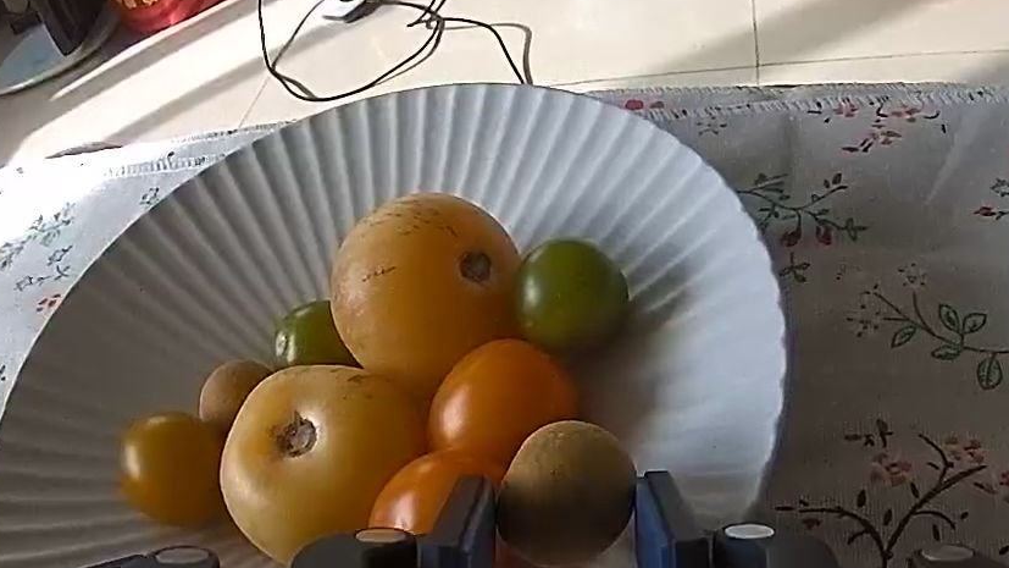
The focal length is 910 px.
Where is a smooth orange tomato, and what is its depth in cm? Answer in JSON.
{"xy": [505, 389], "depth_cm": 18.9}
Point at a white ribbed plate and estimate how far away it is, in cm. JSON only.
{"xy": [193, 288], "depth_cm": 25.6}
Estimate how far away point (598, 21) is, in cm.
97.0
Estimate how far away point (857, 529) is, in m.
0.186
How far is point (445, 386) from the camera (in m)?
0.196
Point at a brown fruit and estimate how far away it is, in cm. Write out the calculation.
Location: (423, 277)
Edge pixels: (347, 345), (502, 228)
Size in the image = sqrt((502 - 347)^2 + (345 - 228)^2) = 194 px
Real size: about 4.7 cm
Distance = focal length * real size / size in the image = 910 * 4.7 / 194 = 22.0 cm
